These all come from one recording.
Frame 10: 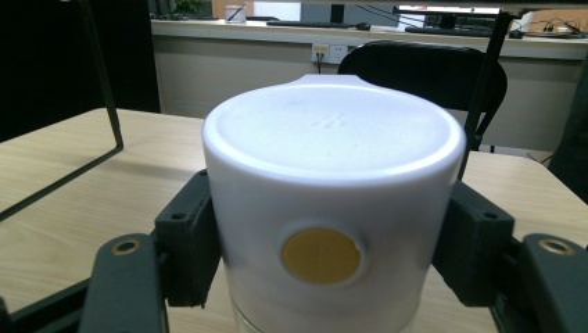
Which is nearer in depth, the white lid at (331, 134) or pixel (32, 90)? white lid at (331, 134)
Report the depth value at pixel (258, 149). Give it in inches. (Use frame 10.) 2.4
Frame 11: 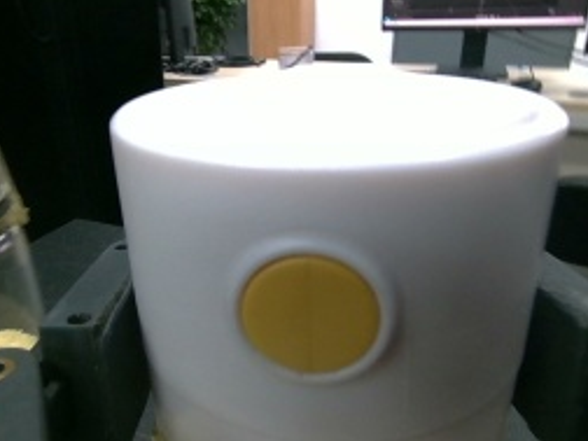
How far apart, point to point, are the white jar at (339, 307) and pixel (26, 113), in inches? 60.5
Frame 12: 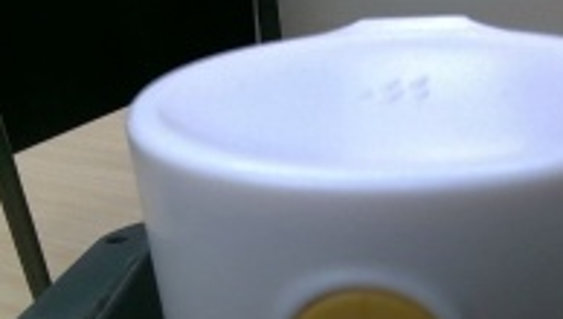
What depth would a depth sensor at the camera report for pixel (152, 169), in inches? 2.4
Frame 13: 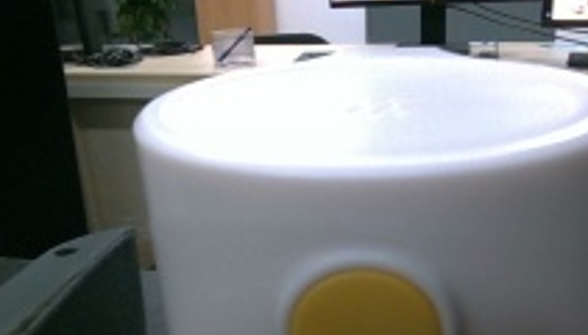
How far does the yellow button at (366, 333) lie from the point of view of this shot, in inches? 2.1
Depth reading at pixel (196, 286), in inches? 2.5
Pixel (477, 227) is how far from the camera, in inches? 2.0
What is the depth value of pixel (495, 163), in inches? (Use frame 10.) 17.7
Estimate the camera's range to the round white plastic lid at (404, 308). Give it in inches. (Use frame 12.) 2.1
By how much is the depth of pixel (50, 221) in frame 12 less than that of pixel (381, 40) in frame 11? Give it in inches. 155.3
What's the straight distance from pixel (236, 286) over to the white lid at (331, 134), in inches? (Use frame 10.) 1.8
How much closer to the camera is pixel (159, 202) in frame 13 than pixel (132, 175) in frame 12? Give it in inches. 13.6
